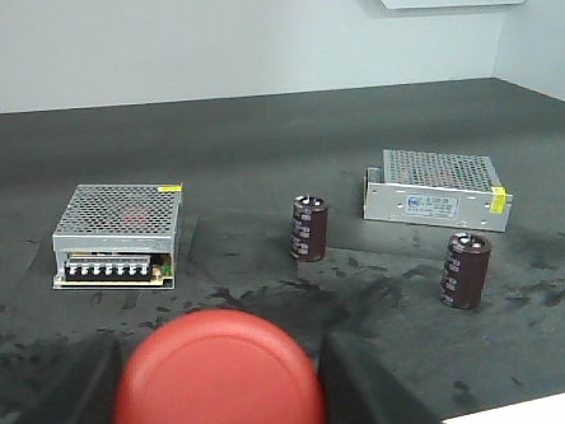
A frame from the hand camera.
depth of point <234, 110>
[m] Around 0.957 meters.
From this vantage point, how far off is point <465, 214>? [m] Around 0.611 meters.
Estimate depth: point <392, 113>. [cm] Around 96.4 centimeters.
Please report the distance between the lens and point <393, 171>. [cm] Around 64.3 centimeters.
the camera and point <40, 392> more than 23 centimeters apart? Yep.
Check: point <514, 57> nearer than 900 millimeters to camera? Nope.
